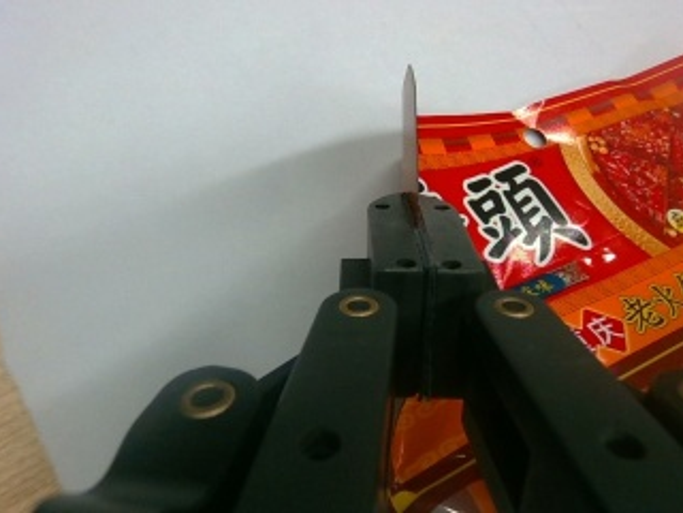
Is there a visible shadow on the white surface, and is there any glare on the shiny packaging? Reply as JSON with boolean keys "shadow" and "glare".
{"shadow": true, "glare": true}
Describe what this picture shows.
A black gripper with its jaws closed and a thin, pointed piece sticking up from them is positioned over a white surface beside a red and orange packet with Chinese characters on it.
Could you figure out which of the spot located at (609, 225) and the surface at (13, 387) is farther away?
The spot located at (609, 225) is deeper.
What's the distance to the surface at (263, 92) from the camera position? Roughly is fine.
It's 14 centimeters away.
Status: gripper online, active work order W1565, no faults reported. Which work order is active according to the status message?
Work order W1565
Of the two, the surface at (295, 92) and the surface at (229, 306), which is closest to the camera?
The surface at (229, 306), by the look of it.
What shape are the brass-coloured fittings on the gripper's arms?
They are round rings.
Work out how far the surface at (71, 37) is from the camera's viewpoint. Roughly is fine.
13 centimeters.
